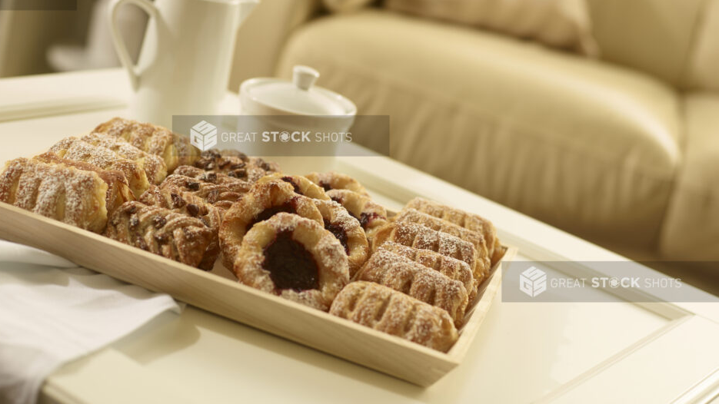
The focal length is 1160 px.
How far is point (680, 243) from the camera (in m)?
1.477
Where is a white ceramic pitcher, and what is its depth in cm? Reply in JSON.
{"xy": [181, 48], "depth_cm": 110.5}
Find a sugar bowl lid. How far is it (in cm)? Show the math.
Location: (294, 96)
Edge pixels: (240, 91), (354, 104)
Size in the image = √((354 − 240)² + (104 − 91)²) = 115 px
True size ≈ 10.5 cm
Depth = focal length × true size ÷ size in the image = 1160 × 10.5 ÷ 115 = 105.9 cm
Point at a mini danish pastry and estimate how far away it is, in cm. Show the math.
Location: (396, 316)
Edge pixels: (337, 295), (457, 336)
Size in the image = √((457 − 337)² + (336 − 295)²) = 127 px
True size ≈ 8.8 cm
Depth = focal length × true size ÷ size in the image = 1160 × 8.8 ÷ 127 = 80.4 cm
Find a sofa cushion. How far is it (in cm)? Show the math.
Location: (508, 119)
Edge pixels: (295, 33), (670, 184)
Size in the image = √((670 − 295)² + (184 − 33)²) = 404 px
True size ≈ 54.4 cm
Depth = focal length × true size ÷ size in the image = 1160 × 54.4 ÷ 404 = 156.2 cm
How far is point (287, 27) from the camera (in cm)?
176.0
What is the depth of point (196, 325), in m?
0.828
